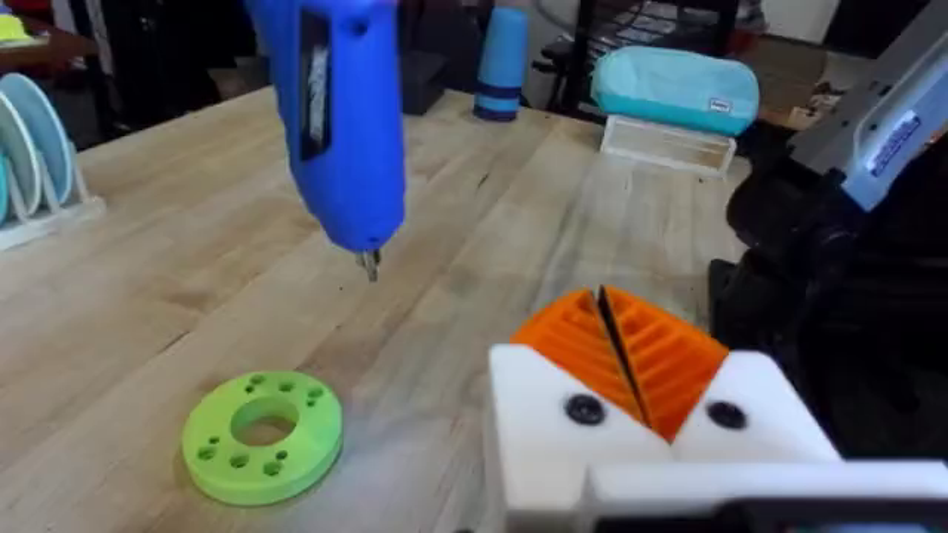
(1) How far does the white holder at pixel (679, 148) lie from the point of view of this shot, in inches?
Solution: Depth: 31.4in.
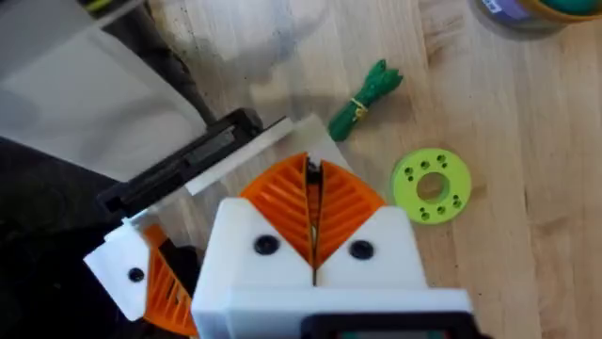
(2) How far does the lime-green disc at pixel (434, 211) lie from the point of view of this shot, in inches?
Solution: Depth: 15.6in.
